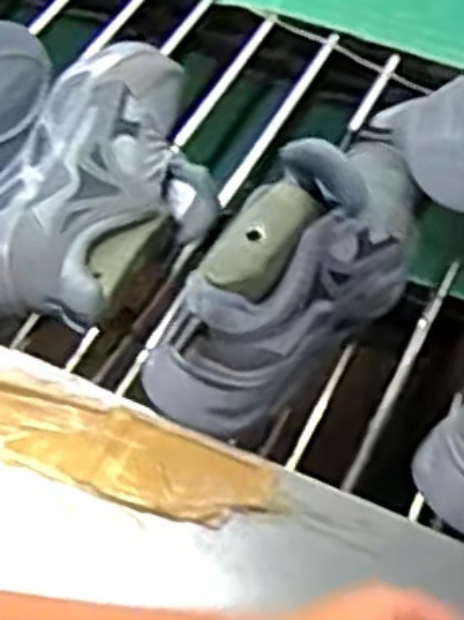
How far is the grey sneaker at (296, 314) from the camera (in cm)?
76.8
